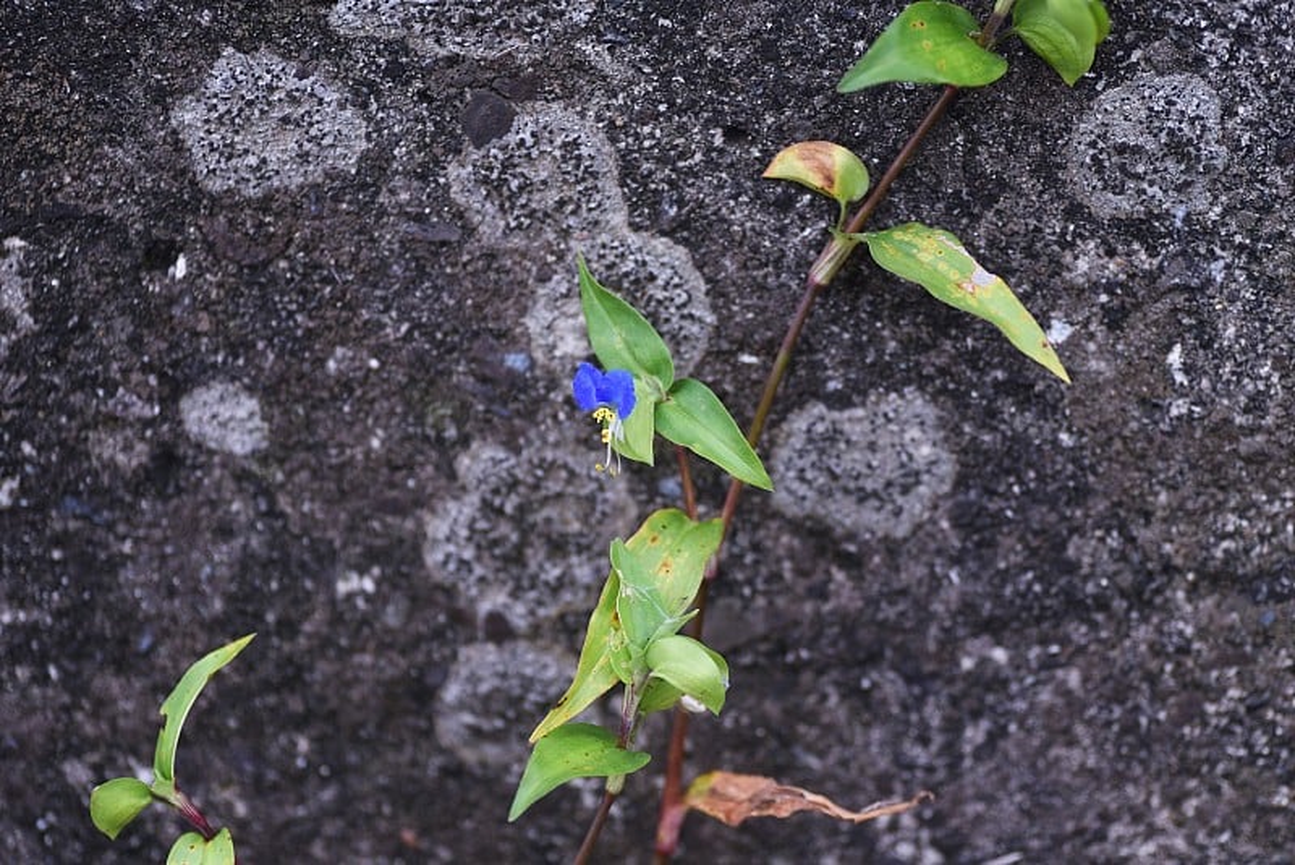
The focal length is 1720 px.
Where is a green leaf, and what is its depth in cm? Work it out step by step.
Location: (675, 583)
Edge pixels: (536, 741), (693, 520)
Apparent span = √((693 - 536)² + (741 - 520)²) = 271 px
Real span ≈ 5.9 cm
Depth = focal length · real span / apparent span = 1720 · 5.9 / 271 = 37.4 cm
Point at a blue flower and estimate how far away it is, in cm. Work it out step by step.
Location: (606, 404)
Edge pixels: (596, 366), (619, 472)
Apparent span = √((619 - 596)² + (472 - 366)²) = 108 px
Real span ≈ 2.3 cm
Depth = focal length · real span / apparent span = 1720 · 2.3 / 108 = 36.6 cm
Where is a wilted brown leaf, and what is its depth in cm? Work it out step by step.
Location: (774, 801)
Edge pixels: (690, 794), (929, 801)
Apparent span = √((929 - 690)² + (801 - 794)²) = 239 px
Real span ≈ 5.6 cm
Depth = focal length · real span / apparent span = 1720 · 5.6 / 239 = 40.3 cm
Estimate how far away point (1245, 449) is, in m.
0.385
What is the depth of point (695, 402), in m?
0.363
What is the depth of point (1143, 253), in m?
0.377
